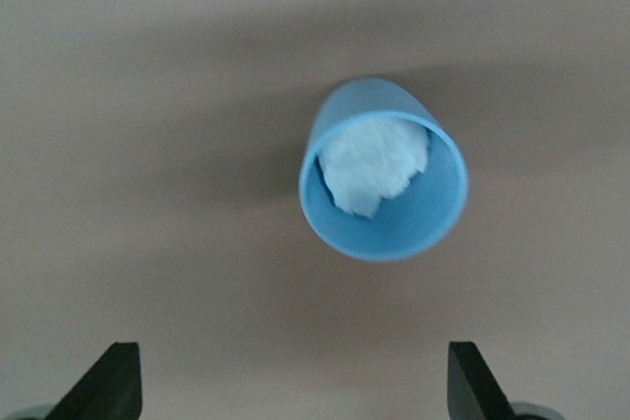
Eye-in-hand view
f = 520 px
Identify whether the cup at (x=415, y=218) is left or right of the gripper in the image. Answer: Right
What advance is still needed to bring the fingertips level with the cup? (in metres) Answer: Approximately 0.122 metres
State the up/down offset of the cup from the gripper's pointing line in the end effector's frame. (in metres) Answer: Up 0.018 metres
